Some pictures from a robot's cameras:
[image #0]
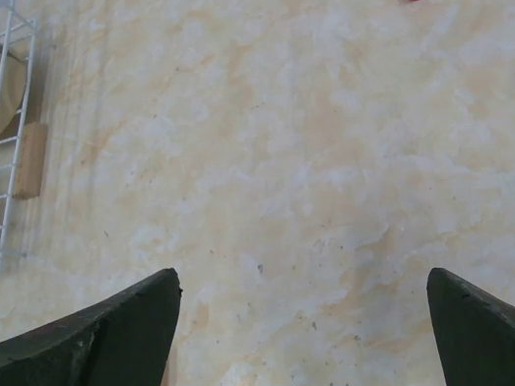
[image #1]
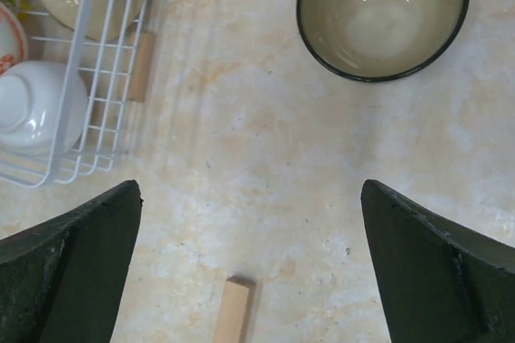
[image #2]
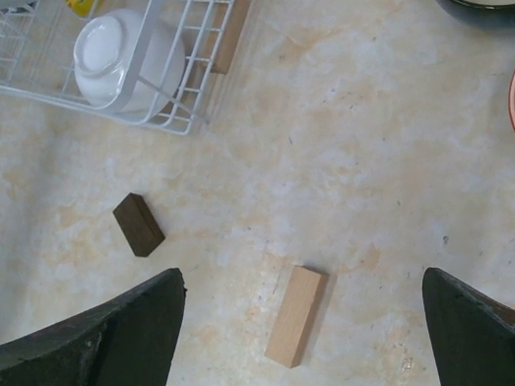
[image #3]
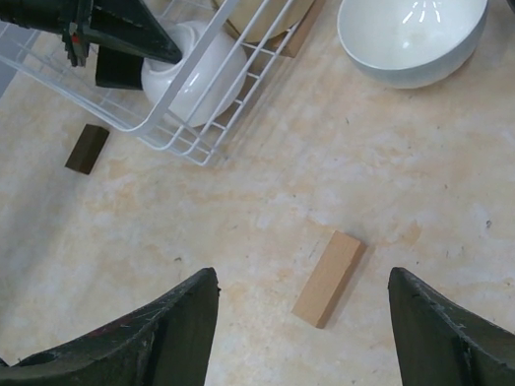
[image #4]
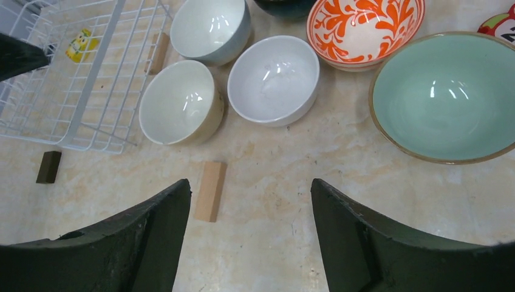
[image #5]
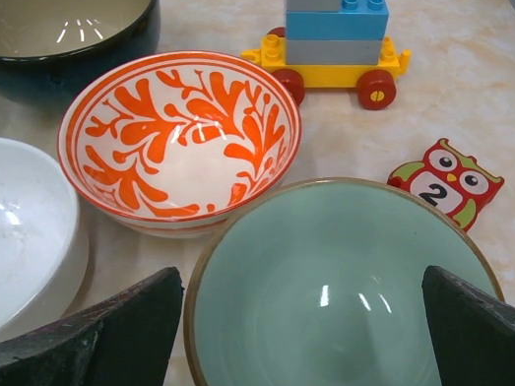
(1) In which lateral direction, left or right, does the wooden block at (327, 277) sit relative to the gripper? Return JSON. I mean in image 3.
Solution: {"value": "right"}
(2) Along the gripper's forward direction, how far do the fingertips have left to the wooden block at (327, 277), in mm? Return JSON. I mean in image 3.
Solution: {"value_mm": 99}
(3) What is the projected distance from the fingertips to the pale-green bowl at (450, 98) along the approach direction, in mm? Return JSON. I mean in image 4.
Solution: {"value_mm": 116}
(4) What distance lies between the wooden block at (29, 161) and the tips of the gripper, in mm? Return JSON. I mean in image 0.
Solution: {"value_mm": 387}
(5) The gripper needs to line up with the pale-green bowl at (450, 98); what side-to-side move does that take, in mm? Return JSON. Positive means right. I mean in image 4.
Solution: {"right_mm": 189}
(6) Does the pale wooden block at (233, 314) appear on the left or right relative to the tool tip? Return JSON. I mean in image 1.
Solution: {"value": "left"}
